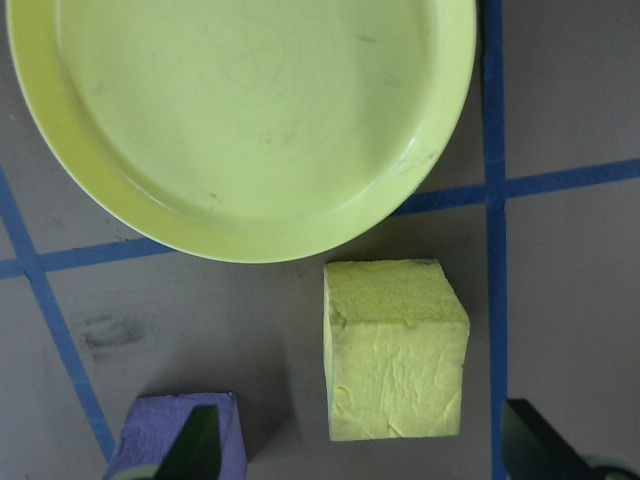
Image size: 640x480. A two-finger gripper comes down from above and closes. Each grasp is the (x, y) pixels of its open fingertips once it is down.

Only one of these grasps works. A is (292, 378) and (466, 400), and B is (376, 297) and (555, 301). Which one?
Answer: A

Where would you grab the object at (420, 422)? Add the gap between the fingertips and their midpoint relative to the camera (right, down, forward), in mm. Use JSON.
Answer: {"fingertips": [[296, 353], [474, 343]], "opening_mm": 86, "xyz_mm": [30, 52, 222]}

